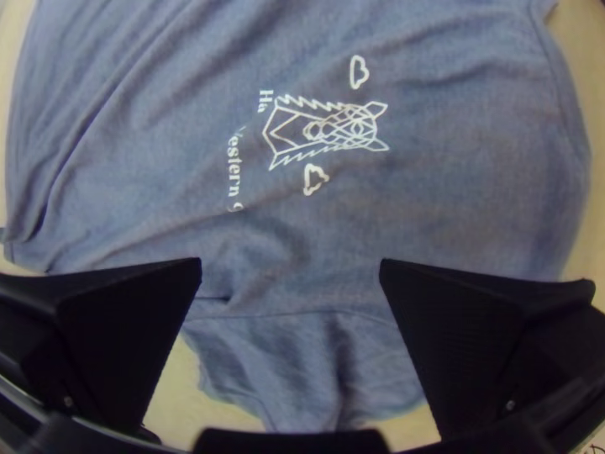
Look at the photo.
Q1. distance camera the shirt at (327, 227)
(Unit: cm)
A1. Approx. 16 centimetres

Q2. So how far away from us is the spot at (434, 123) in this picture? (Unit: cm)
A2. Approx. 14 centimetres

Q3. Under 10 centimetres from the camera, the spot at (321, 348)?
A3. Nope

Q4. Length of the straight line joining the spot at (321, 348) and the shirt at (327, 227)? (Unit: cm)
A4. Approx. 8 centimetres

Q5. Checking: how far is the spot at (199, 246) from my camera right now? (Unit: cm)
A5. Approx. 18 centimetres

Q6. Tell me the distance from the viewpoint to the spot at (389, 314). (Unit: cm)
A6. Approx. 16 centimetres

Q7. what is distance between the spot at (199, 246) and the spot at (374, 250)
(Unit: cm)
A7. Approx. 11 centimetres

